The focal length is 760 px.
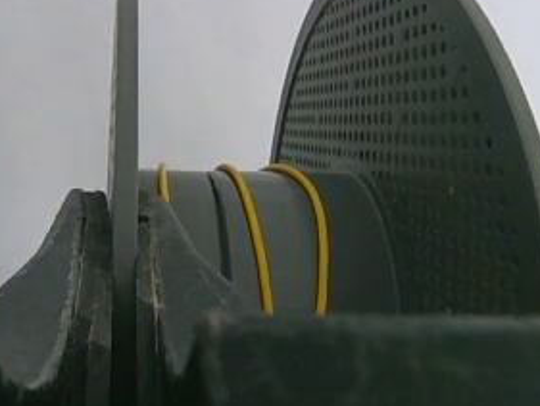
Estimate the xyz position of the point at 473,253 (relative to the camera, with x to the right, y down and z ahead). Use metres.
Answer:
(0.035, 0.008, 0.142)

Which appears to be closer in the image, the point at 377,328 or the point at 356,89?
the point at 377,328

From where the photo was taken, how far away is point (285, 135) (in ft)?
0.813

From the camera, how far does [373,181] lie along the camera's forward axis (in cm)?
18.3

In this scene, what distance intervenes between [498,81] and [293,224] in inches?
2.37

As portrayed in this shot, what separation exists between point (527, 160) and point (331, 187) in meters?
0.062

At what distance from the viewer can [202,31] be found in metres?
0.745

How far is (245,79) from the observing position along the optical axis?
0.756 meters

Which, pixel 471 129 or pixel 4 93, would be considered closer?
pixel 471 129

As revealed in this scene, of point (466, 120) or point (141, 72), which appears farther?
point (141, 72)

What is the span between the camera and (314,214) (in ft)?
0.595

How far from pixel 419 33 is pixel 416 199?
1.35 inches

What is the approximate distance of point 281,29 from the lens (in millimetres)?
739

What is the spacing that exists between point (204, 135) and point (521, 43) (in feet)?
1.017

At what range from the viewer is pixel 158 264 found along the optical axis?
0.103 meters

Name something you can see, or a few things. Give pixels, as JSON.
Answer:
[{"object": "thin yellow-orange wire", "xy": [254, 235]}]

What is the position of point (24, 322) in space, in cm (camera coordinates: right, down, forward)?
(-2.7, 1.3, 8.1)

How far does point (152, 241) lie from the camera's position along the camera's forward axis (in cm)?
11.2
